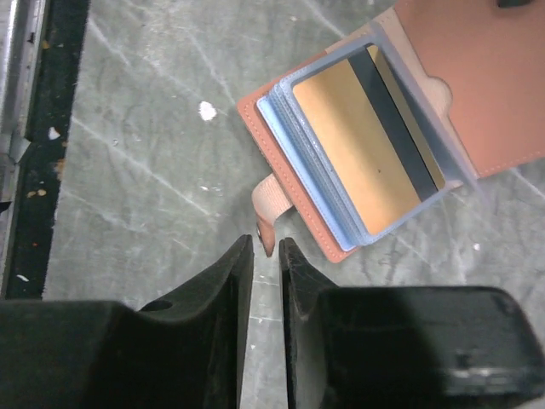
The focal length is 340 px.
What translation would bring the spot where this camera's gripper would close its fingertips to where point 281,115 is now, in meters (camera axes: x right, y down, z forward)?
(0.004, -0.058, 0.011)

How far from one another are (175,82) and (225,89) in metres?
0.03

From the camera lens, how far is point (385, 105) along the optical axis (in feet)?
0.53

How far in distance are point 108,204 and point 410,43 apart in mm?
186

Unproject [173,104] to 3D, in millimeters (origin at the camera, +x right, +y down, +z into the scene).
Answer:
(-59, -54, 186)

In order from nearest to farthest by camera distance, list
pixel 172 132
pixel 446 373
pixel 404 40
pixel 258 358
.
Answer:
1. pixel 446 373
2. pixel 404 40
3. pixel 172 132
4. pixel 258 358

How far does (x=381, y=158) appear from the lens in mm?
161

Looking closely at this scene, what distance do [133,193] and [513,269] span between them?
9.32 inches

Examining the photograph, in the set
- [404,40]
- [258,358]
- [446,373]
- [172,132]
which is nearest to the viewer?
[446,373]

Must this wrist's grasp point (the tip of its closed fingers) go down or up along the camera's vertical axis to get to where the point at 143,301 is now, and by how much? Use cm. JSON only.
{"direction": "down", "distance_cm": 4.3}

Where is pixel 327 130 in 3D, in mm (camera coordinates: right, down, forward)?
(23, -33, 156)

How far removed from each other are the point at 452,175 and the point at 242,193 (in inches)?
4.48

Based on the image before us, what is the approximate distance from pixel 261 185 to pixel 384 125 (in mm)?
69

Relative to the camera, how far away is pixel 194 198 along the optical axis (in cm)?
19.4

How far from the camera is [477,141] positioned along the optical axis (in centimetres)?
17.1

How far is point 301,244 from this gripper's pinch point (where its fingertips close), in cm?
5.4

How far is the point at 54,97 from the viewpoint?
19.9 centimetres

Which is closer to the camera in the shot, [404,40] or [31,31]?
[404,40]

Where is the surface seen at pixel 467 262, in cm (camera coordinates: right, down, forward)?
(11.7, 3.8, 20.7)

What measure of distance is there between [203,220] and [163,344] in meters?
0.15

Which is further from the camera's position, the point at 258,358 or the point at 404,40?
the point at 258,358

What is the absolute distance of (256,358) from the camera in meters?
0.21

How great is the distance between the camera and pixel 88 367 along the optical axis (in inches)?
1.34

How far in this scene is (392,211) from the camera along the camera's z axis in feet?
0.54

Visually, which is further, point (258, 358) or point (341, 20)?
point (258, 358)

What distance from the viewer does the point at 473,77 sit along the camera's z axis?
0.16 meters

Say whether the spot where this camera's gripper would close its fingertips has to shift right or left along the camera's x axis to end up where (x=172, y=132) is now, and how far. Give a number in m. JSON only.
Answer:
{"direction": "left", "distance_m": 0.057}
